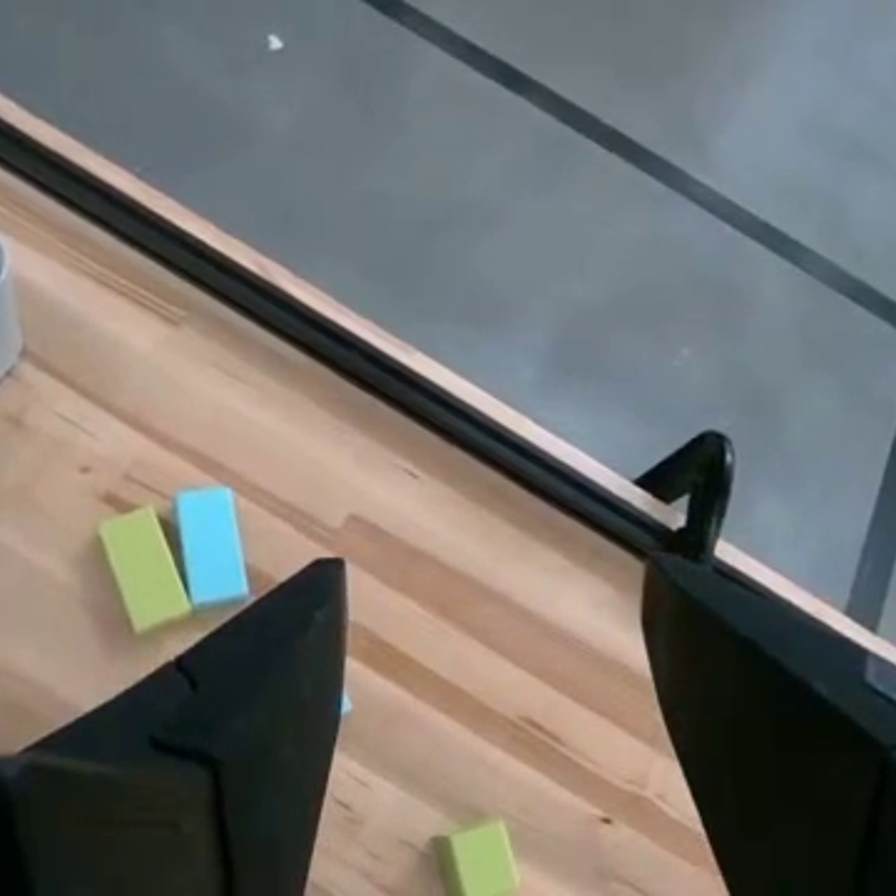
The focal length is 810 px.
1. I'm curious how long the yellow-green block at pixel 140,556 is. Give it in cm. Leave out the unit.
5.9
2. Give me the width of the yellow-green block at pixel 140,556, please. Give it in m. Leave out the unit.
0.030
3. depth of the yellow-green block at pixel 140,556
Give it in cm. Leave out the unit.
41.6
